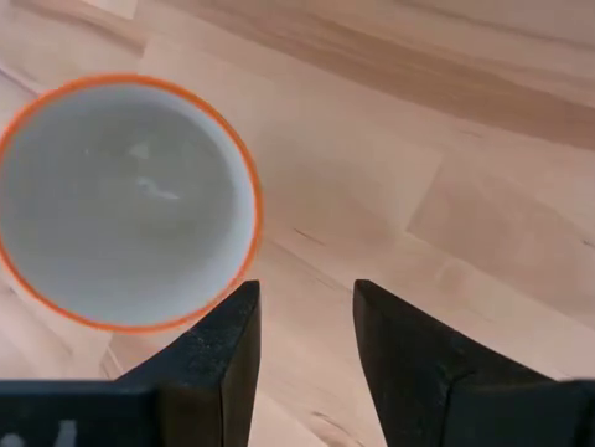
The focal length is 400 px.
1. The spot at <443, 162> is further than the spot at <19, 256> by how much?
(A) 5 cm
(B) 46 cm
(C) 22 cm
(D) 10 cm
D
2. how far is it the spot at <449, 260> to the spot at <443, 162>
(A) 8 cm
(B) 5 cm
B
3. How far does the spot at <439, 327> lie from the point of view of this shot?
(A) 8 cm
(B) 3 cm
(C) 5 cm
A
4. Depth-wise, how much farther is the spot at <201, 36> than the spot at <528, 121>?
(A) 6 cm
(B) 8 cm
B
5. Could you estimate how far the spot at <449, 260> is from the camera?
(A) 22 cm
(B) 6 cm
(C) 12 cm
A
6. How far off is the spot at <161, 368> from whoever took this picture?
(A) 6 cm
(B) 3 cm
A
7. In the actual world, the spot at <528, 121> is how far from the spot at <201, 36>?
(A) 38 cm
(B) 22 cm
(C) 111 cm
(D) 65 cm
B
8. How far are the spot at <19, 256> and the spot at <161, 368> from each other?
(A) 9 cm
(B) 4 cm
A
